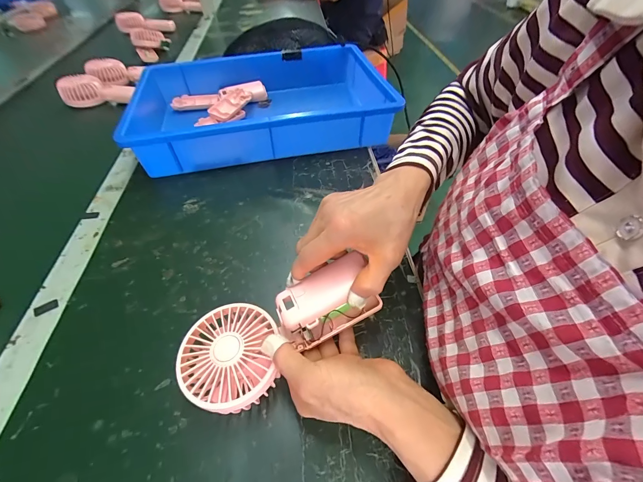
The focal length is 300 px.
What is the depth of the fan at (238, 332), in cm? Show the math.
Edges: (184, 395), (364, 257)
Physical size ≈ 19.9 cm
Apparent size = √((364 − 184)² + (395 − 257)²) = 227 px
Distance from the camera = focal length × physical size ÷ apparent size = 300 × 19.9 ÷ 227 = 26.3 cm
